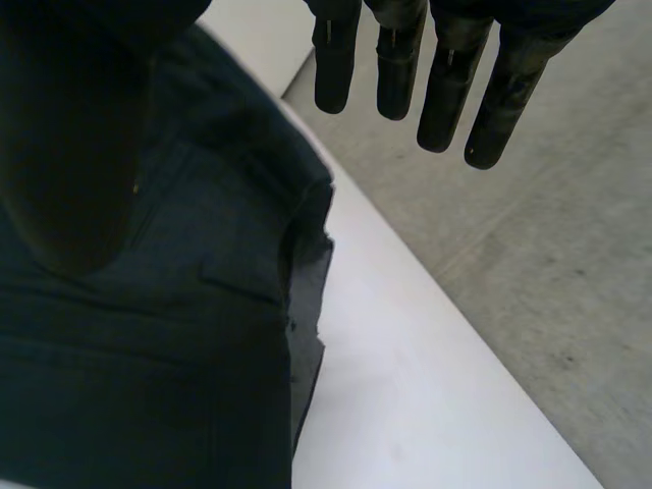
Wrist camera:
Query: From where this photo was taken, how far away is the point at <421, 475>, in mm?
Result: 316 millimeters.
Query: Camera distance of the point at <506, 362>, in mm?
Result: 599 millimeters.
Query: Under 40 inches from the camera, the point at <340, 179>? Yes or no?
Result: Yes.
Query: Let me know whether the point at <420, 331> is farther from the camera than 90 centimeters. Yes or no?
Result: No.
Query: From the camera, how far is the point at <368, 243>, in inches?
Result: 24.1 inches.
